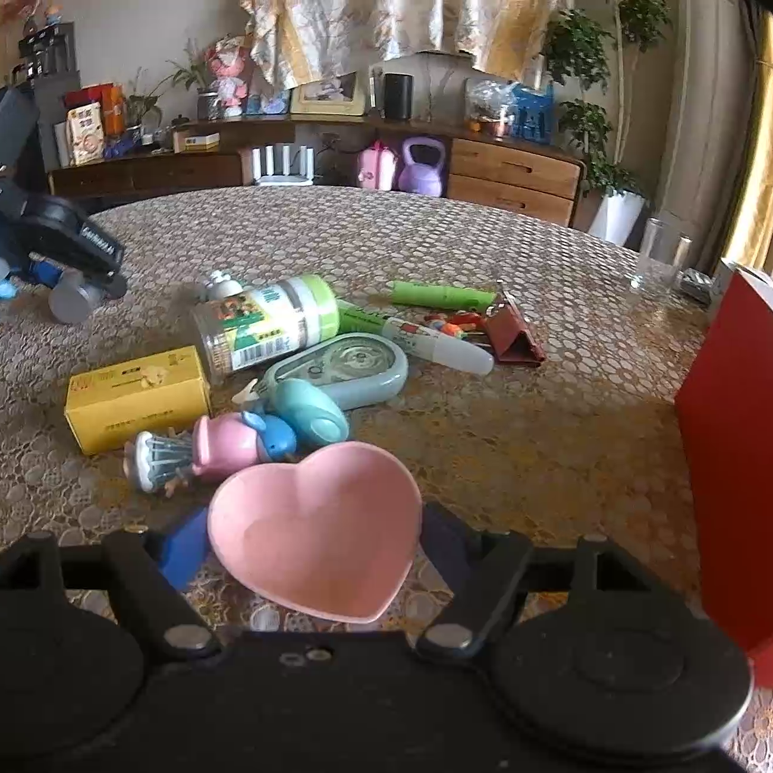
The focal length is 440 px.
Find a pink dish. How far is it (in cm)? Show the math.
Pixel: (314, 550)
Endpoints: (214, 495), (416, 551)
Size in the image = √((416 − 214)² + (551 − 495)²) = 210 px
Physical size ≈ 6.4 cm
Depth = focal length × physical size ÷ size in the image = 440 × 6.4 ÷ 210 = 13.4 cm
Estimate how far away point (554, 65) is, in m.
1.113
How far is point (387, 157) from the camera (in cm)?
147.1
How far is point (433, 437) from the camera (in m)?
0.215
